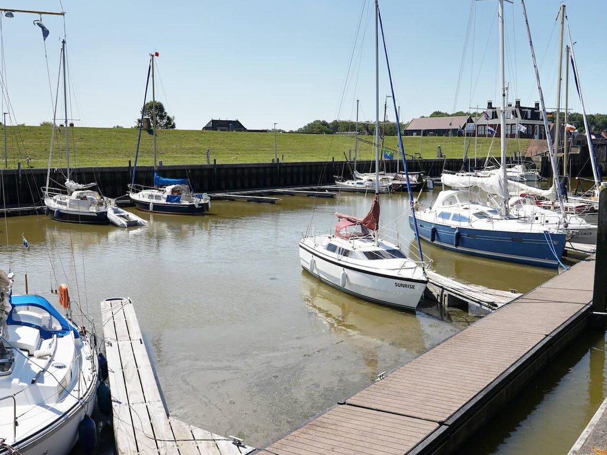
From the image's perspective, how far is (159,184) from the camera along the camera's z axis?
139 ft

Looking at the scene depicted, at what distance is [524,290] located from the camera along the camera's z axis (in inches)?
812

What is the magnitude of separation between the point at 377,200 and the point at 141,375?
11.4 metres

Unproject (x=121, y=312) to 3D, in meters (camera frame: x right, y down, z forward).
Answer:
(-4.47, 2.10, 15.01)

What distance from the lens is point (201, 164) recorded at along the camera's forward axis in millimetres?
52591

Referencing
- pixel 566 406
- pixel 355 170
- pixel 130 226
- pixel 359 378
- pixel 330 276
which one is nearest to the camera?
pixel 566 406

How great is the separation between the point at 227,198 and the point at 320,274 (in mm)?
29220

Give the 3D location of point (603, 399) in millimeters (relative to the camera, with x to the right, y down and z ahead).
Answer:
(5544, 3170, 11064)

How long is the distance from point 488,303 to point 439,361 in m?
6.24

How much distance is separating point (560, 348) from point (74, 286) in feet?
51.0

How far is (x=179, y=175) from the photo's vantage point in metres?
50.9

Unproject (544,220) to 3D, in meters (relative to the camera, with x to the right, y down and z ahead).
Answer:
(10.36, -0.32, 25.70)

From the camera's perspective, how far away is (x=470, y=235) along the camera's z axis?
25.5 metres

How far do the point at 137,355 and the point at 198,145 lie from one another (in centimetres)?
6438

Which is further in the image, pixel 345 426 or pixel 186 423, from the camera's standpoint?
pixel 186 423

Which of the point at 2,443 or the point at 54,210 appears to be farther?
the point at 54,210

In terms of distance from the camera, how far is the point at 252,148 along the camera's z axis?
79010 mm

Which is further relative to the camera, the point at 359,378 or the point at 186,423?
the point at 359,378

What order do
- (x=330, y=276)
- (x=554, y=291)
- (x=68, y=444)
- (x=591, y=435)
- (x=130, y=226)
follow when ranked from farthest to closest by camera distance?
(x=130, y=226)
(x=330, y=276)
(x=554, y=291)
(x=68, y=444)
(x=591, y=435)

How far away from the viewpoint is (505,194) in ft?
85.0

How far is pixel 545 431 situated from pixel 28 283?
18.1 meters

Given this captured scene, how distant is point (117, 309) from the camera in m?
15.3

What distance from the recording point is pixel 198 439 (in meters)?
9.08
